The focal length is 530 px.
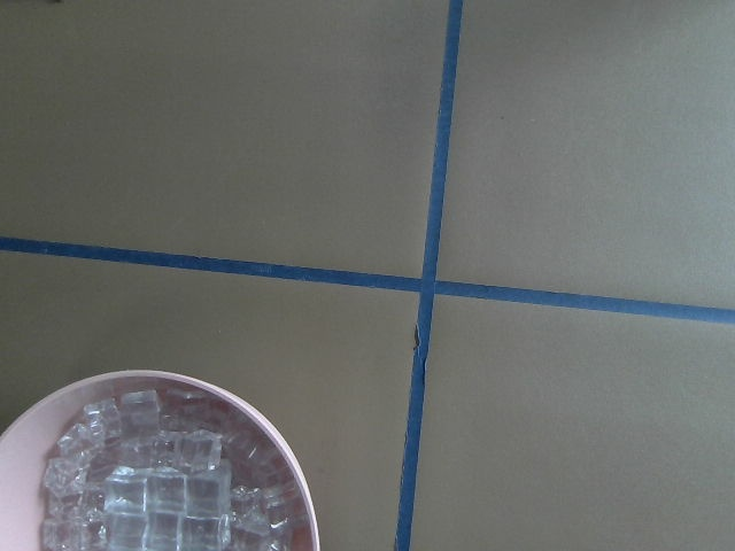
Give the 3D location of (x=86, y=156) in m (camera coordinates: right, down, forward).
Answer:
(-0.218, -0.091, 0.410)

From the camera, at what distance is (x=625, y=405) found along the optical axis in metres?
0.381

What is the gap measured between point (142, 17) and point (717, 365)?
50.8 cm

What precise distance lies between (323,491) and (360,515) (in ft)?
0.102

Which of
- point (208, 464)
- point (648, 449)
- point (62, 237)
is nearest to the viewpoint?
point (208, 464)

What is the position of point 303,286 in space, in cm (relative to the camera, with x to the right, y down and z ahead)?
(-4.9, 0.9, 39.6)

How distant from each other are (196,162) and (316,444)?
23.0cm

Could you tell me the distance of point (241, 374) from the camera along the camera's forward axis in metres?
0.391

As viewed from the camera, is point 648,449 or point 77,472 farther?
point 648,449

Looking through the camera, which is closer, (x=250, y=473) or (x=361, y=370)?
(x=250, y=473)

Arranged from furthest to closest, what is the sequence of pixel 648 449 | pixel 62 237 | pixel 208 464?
pixel 62 237, pixel 648 449, pixel 208 464

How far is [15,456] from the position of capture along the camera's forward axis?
0.311 metres

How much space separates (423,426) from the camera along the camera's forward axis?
384 mm

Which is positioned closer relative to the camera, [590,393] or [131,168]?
[590,393]

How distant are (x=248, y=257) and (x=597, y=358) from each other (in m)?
0.267

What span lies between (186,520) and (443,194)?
28.0 centimetres

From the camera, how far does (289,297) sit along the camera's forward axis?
0.395 m

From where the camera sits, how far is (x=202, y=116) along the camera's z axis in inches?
16.14

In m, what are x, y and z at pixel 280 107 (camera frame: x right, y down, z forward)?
(-0.068, -0.128, 0.409)

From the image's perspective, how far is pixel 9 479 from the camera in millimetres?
315

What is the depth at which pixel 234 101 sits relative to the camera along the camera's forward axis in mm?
410

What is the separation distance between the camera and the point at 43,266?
40.3 centimetres

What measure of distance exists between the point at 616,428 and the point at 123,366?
0.362m
